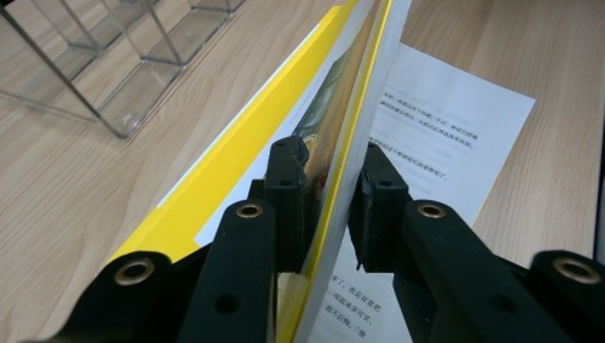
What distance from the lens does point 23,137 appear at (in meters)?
0.243

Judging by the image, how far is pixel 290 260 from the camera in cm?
8.4

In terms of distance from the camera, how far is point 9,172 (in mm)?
225

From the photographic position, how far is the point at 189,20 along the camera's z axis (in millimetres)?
303

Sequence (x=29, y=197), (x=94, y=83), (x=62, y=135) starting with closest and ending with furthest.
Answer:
(x=29, y=197)
(x=62, y=135)
(x=94, y=83)

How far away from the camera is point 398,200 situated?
79 millimetres

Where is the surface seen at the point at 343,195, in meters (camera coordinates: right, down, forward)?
(0.011, 0.007, 0.088)

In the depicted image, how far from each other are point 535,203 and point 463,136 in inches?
2.15

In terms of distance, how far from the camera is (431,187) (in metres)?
0.179

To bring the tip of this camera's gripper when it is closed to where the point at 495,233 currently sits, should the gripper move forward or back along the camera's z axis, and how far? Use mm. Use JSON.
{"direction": "forward", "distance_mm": 49}

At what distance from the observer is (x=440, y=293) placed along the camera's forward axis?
56mm

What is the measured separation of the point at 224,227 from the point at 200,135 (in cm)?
16.6

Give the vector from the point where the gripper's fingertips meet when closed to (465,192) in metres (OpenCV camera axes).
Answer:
(0.083, 0.010, 0.063)

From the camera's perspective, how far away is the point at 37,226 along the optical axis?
197 millimetres

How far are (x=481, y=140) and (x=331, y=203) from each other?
0.489 feet

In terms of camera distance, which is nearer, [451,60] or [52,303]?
[52,303]

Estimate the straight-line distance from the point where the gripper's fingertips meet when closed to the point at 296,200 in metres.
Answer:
0.034

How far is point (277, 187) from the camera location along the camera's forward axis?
7.9 centimetres

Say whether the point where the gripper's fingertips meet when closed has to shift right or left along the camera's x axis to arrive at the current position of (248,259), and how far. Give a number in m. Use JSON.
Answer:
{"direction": "left", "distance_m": 0.020}

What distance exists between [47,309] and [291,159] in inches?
6.79

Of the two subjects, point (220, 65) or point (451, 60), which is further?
point (220, 65)

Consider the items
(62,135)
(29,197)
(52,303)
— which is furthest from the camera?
(62,135)

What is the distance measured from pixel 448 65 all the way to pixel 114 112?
0.257 metres

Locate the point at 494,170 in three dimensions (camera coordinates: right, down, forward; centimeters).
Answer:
(11.2, -0.1, 17.9)

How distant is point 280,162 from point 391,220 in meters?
0.036

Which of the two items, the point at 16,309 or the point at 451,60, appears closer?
the point at 16,309

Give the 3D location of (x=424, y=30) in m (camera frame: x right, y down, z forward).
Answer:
(0.100, -0.116, 0.254)
